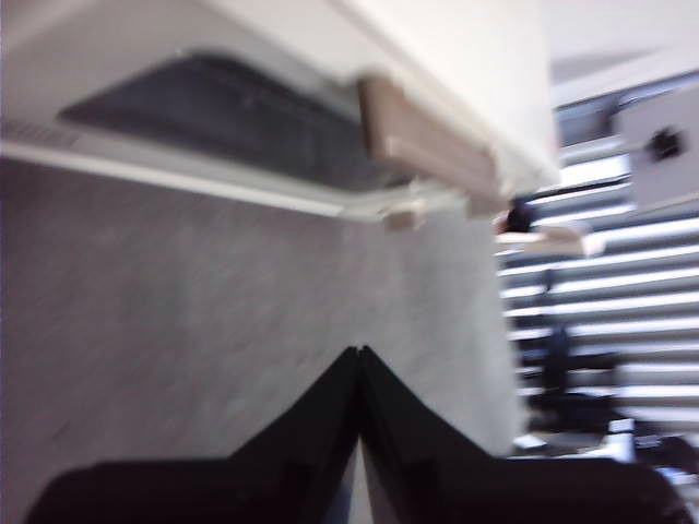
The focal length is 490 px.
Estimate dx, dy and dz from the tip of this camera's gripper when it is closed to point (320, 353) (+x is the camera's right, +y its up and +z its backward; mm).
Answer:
(-34, -50, -310)

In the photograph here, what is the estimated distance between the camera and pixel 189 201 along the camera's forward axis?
1.096 feet

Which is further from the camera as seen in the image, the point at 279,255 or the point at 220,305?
the point at 279,255

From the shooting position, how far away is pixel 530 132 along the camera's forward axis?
287mm

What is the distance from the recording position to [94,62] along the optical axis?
147 mm

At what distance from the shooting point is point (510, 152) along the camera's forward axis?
27.2cm

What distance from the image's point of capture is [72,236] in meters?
0.264

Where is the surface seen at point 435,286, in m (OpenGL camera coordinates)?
(0.105, -0.032, -0.672)

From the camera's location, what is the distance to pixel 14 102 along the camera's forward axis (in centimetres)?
17.2

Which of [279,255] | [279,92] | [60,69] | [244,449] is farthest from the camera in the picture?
[279,255]

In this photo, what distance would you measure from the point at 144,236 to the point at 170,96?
149 millimetres

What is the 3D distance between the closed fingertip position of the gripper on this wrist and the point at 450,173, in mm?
119

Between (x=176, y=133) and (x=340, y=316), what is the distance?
28.4cm

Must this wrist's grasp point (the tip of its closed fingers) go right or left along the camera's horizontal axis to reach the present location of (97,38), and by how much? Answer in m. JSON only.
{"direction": "left", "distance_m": 0.071}

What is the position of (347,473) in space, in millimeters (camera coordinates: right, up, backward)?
(-2, -45, -107)

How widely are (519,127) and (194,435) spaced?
0.265 m

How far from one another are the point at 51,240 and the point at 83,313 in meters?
0.041

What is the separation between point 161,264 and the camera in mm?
308

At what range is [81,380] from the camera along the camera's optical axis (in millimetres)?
258

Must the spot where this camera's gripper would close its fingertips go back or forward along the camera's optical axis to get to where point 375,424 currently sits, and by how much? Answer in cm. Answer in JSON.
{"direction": "back", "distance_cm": 2.9}

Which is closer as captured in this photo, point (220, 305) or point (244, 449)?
point (244, 449)

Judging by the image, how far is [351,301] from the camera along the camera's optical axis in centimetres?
48.7

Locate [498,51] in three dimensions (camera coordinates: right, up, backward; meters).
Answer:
(0.069, 0.104, -0.245)

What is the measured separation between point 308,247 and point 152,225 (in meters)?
0.158

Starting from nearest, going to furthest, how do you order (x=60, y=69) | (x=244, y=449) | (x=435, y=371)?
(x=244, y=449) → (x=60, y=69) → (x=435, y=371)

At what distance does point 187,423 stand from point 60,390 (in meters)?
0.082

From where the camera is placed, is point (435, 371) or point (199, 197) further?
point (435, 371)
